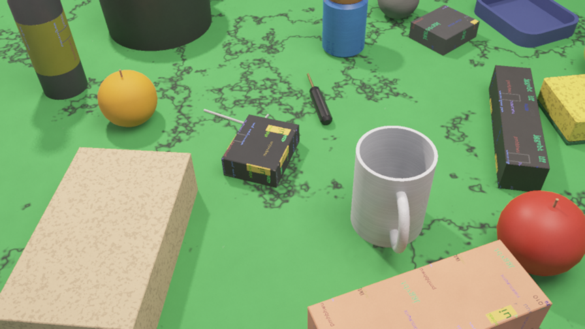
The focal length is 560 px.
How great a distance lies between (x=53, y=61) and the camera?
727 mm

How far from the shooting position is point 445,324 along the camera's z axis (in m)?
0.411

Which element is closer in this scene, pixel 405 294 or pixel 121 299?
pixel 405 294

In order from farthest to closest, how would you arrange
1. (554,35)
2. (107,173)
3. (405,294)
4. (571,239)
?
1. (554,35)
2. (107,173)
3. (571,239)
4. (405,294)

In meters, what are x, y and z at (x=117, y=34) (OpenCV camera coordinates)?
(-0.265, -0.197, 0.851)

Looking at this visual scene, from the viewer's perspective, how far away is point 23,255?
50.9cm

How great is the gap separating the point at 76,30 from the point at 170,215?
499 millimetres

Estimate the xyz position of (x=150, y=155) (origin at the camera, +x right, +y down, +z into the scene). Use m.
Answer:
(-0.152, -0.010, 0.601)

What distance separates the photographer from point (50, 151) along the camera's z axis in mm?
694

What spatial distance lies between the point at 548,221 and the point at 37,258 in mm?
461

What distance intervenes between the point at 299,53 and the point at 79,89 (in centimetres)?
31.6

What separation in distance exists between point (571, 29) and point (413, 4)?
0.780 feet

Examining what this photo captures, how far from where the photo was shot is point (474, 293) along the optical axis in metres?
0.429

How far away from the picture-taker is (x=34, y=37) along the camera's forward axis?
70.0cm

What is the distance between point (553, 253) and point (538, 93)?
324 mm

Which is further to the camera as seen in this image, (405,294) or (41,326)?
(41,326)

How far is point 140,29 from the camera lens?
32.43 inches

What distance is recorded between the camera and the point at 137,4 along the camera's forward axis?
79.5cm

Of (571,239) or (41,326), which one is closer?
(41,326)

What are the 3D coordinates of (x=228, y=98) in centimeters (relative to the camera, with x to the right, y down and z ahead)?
(-8.6, -8.9, 76.3)

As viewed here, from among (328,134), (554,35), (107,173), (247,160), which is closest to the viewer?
(107,173)

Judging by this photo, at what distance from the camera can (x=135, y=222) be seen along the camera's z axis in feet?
1.754

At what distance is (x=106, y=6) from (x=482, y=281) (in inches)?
25.81
